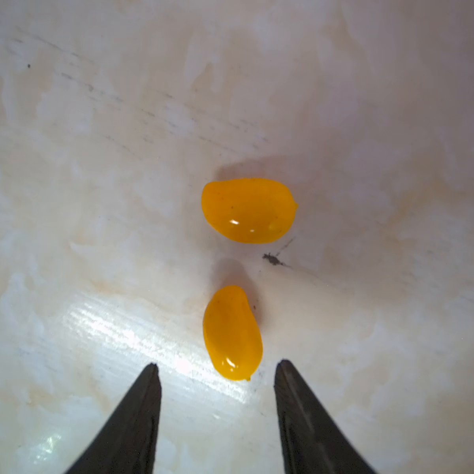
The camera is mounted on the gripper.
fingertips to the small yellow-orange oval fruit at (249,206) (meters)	0.011 to the right / 0.049 up / 0.035 forward
